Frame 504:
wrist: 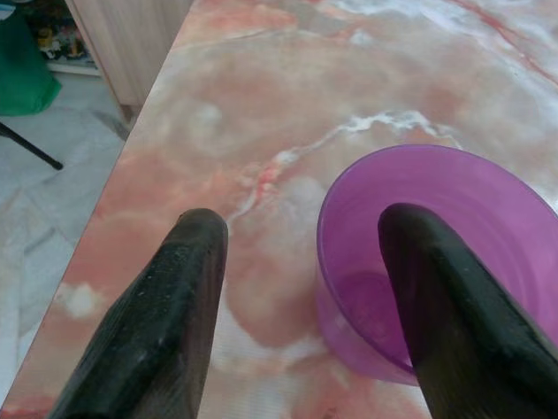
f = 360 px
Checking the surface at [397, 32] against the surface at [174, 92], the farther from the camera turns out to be the surface at [397, 32].
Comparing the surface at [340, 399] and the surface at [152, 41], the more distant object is the surface at [152, 41].
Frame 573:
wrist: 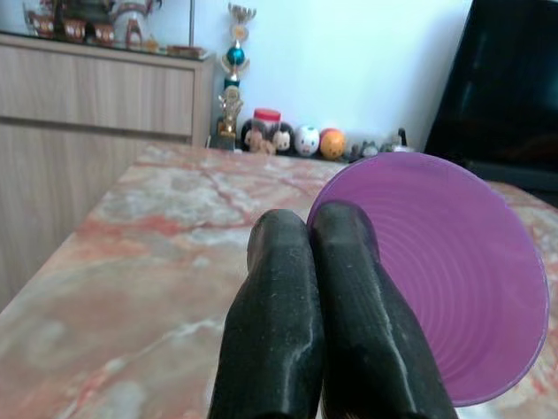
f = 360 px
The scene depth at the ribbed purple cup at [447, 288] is 0.13 m.
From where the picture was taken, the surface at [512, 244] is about 0.11 m away.
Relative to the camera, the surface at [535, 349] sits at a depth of 0.10 m.
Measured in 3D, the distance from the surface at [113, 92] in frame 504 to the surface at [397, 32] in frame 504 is 1.04 m.
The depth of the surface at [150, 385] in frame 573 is 0.25 m.
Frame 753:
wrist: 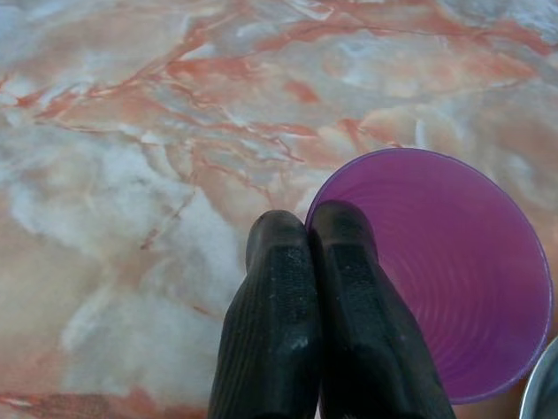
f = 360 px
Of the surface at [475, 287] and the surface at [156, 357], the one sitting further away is the surface at [156, 357].
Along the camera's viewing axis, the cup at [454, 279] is 0.13 m out.
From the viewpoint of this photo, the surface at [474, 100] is 0.29 m away.
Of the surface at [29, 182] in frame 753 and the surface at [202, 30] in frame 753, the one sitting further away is the surface at [202, 30] in frame 753.
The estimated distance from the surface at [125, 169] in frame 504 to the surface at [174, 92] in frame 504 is 0.07 m.
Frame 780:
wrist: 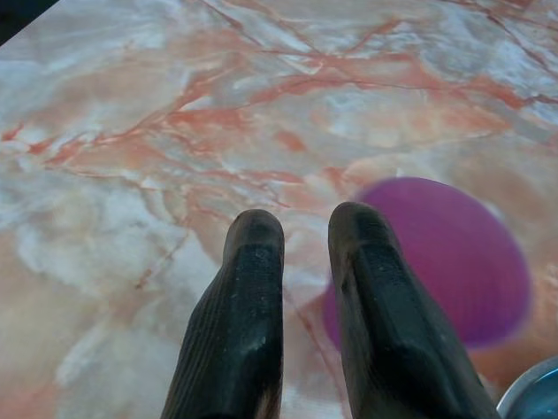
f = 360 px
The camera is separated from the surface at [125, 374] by 0.17 m.
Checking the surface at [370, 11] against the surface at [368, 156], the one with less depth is the surface at [368, 156].
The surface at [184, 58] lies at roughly 0.34 m from the camera.
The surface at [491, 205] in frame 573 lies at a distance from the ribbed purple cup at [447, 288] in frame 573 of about 0.03 m.
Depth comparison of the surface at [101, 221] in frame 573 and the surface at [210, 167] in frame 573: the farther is the surface at [210, 167] in frame 573.
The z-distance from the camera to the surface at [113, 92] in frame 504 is 1.12 m.
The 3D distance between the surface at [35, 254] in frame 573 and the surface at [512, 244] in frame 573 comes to 1.17 m.
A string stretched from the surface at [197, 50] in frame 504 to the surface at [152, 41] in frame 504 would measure 0.80 m.
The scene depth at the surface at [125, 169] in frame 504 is 0.21 m.
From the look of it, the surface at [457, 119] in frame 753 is 0.28 m from the camera.
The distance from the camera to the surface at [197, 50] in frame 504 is 0.28 m.
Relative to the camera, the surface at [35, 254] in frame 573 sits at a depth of 1.00 m.
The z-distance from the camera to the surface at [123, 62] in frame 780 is 0.32 m.
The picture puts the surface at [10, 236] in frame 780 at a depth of 0.20 m.
